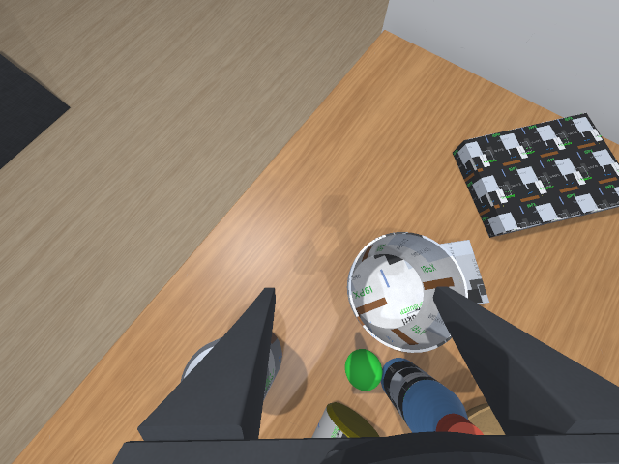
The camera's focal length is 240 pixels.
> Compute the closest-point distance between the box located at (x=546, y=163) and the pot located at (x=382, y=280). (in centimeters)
10.9
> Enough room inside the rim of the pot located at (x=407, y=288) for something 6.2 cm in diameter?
yep
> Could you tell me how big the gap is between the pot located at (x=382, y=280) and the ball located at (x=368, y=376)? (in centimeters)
2.3
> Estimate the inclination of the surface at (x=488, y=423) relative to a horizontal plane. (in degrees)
35
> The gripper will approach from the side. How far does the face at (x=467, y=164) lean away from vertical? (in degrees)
0
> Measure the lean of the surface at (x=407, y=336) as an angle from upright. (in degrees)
8
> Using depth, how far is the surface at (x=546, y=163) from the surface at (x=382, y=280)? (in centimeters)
27.7
